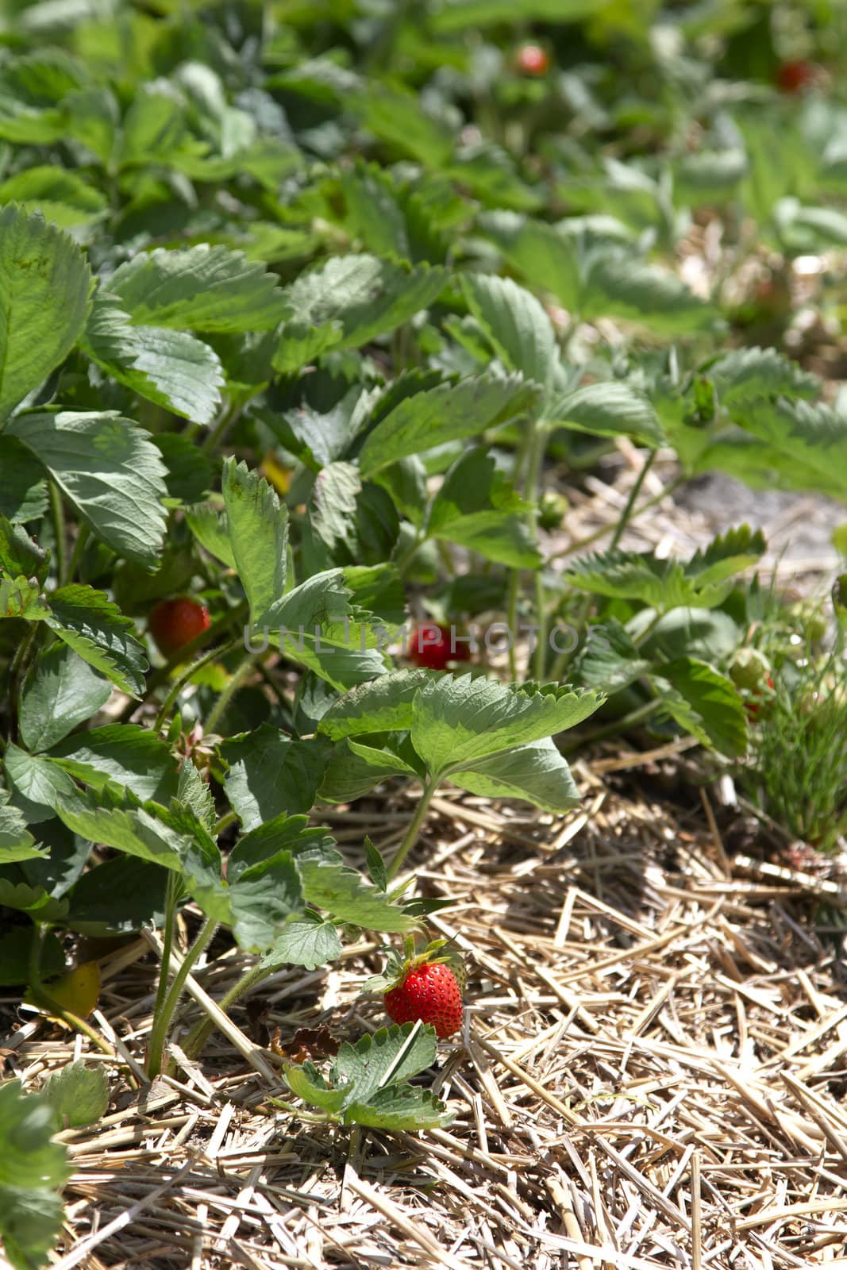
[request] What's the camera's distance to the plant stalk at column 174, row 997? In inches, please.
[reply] 26.5
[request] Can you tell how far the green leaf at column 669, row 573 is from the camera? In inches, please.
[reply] 30.7
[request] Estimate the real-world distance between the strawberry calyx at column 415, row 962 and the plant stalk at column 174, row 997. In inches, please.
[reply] 3.6
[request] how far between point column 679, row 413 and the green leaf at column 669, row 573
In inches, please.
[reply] 3.3
